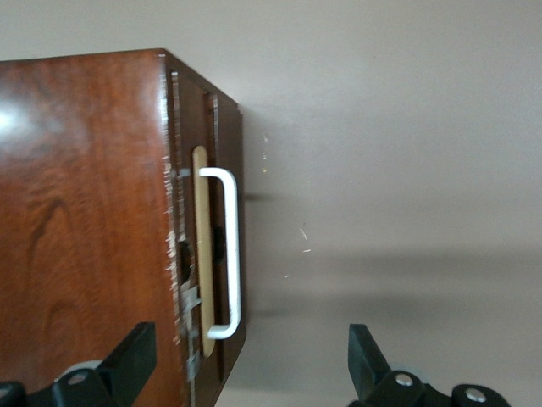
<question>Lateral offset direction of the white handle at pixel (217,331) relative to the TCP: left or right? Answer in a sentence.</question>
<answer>The lateral correction needed for the white handle at pixel (217,331) is to the left.</answer>
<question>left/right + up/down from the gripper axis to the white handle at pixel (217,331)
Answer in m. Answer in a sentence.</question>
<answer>It's 0.045 m left and 0.071 m down in the gripper's frame.</answer>
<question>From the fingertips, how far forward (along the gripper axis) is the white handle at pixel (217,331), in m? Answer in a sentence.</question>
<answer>In the pointing direction, the distance still to close between the jaws and the white handle at pixel (217,331) is 0.148 m.</answer>
